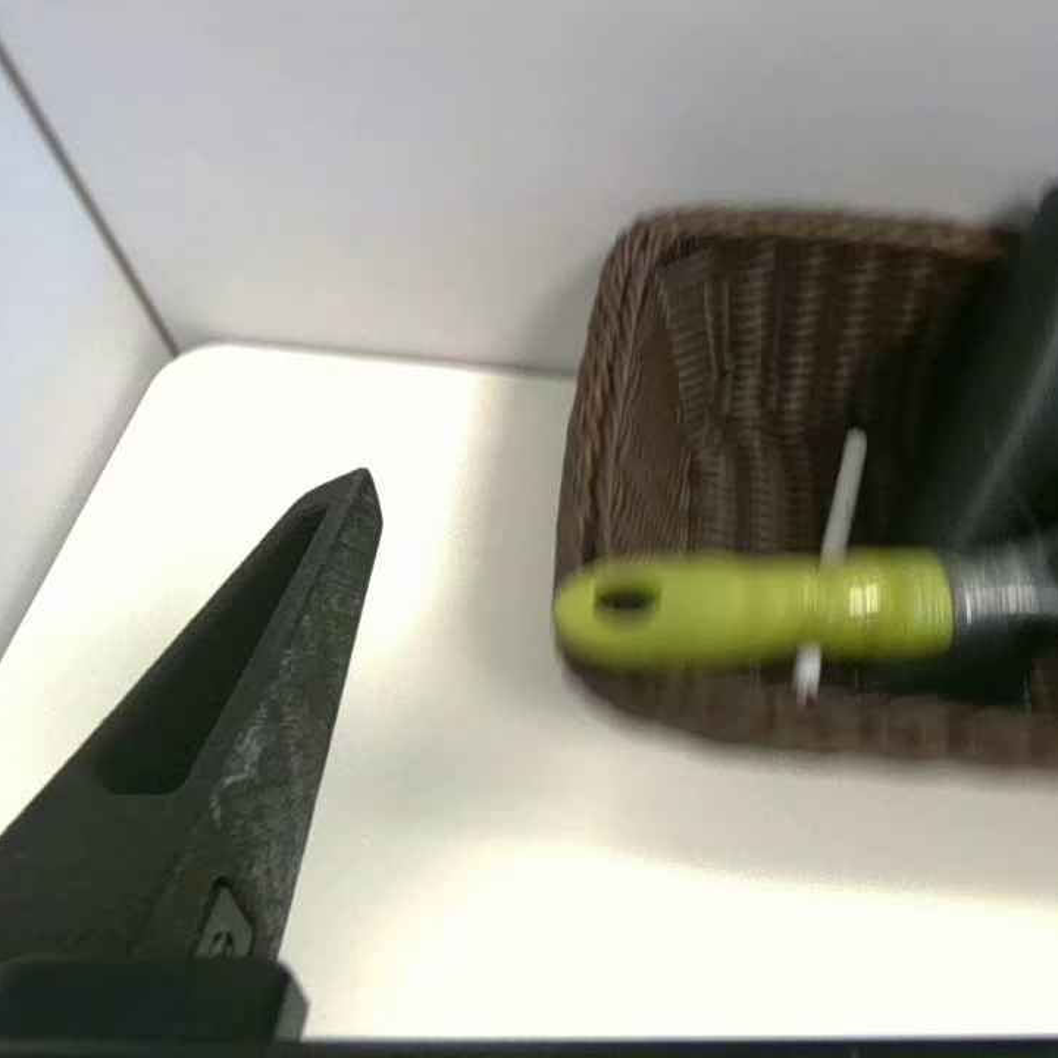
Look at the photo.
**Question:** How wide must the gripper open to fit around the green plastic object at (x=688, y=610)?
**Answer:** Approx. 2.9 centimetres

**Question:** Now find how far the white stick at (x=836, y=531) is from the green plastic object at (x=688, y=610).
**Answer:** Approx. 14.8 centimetres

